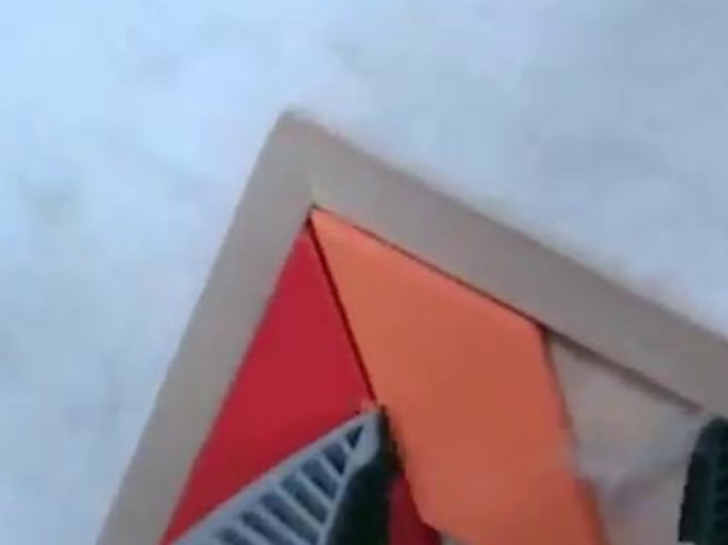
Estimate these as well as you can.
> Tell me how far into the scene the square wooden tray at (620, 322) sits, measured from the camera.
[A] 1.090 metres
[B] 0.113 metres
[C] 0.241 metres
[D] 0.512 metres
[B] 0.113 metres
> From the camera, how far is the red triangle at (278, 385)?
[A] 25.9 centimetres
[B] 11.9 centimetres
[B] 11.9 centimetres
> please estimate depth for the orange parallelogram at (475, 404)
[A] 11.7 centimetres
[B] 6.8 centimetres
[A] 11.7 centimetres
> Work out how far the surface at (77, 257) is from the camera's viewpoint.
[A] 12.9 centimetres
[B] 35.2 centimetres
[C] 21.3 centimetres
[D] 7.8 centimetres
[A] 12.9 centimetres
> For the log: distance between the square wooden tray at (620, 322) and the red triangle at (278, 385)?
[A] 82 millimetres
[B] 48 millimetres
[B] 48 millimetres
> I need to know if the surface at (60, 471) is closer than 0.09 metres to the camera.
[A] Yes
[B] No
[B] No
